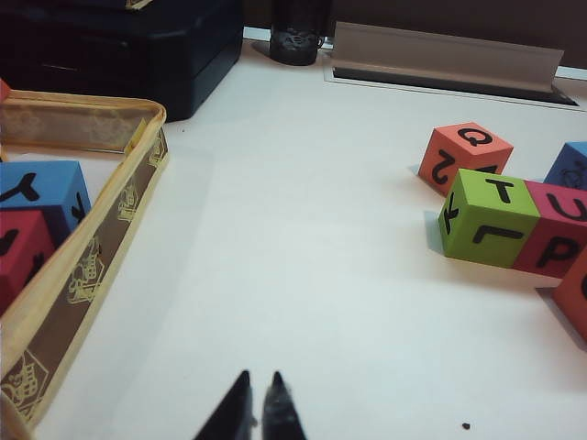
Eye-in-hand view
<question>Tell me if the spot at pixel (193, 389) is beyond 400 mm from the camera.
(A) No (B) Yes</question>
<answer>A</answer>
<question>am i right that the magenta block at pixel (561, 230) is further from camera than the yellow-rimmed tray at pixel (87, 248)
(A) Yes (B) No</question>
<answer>A</answer>
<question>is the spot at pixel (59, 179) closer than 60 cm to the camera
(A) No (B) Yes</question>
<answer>B</answer>
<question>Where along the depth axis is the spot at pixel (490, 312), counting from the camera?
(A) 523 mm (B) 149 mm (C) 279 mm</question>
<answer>C</answer>
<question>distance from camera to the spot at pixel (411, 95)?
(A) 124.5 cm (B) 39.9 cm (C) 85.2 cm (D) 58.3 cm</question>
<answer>D</answer>
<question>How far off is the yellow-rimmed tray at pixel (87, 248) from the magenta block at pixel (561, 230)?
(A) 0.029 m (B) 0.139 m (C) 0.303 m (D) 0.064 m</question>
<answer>C</answer>
